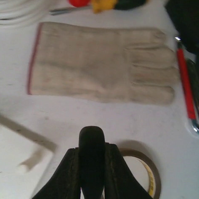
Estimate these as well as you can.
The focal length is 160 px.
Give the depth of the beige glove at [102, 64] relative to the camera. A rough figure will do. 27 centimetres.
